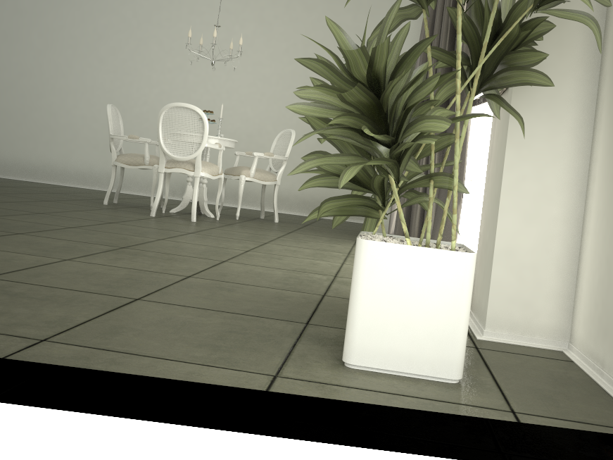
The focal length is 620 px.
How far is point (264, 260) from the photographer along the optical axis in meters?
3.67

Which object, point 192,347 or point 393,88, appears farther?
point 192,347

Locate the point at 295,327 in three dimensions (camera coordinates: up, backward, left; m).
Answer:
(-0.33, -2.13, 0.03)

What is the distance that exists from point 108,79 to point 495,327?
8081mm

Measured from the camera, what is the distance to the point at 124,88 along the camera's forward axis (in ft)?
29.6

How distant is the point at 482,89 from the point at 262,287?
4.43ft

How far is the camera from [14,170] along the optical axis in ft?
30.6

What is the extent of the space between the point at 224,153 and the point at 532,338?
708cm

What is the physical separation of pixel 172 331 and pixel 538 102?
1.50 m

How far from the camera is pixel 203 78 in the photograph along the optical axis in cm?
888

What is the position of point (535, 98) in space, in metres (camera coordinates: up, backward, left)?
(0.48, -2.22, -0.84)

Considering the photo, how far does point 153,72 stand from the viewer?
8965 millimetres

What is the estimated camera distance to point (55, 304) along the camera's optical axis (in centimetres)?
207

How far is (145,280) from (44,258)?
580 mm

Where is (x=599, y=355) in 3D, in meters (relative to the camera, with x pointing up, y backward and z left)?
(-0.39, -1.95, -0.91)

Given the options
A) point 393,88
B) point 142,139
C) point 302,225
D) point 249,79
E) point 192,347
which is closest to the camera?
point 393,88

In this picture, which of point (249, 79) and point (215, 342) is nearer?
point (215, 342)

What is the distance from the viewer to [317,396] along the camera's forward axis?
149cm

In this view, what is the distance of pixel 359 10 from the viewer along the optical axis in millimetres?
8530

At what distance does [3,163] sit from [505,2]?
8.96 meters

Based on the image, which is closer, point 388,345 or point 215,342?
point 388,345

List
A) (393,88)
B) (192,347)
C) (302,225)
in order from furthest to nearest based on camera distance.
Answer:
1. (302,225)
2. (192,347)
3. (393,88)

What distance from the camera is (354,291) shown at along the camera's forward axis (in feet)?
5.66
